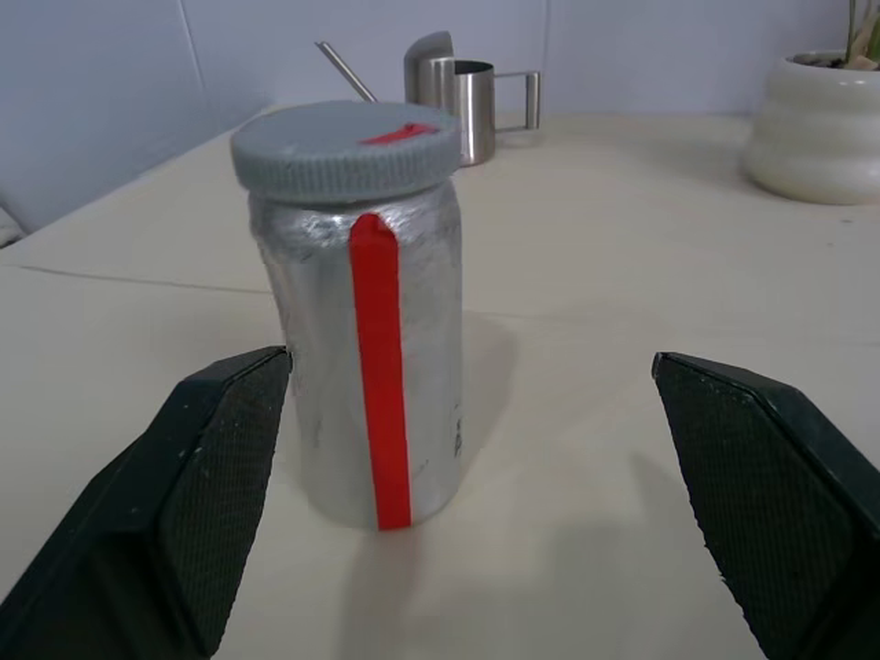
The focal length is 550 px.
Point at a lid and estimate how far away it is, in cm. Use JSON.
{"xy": [332, 151], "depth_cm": 10.8}
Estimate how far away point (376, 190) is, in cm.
11.1
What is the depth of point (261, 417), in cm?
8.7
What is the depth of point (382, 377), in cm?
12.9
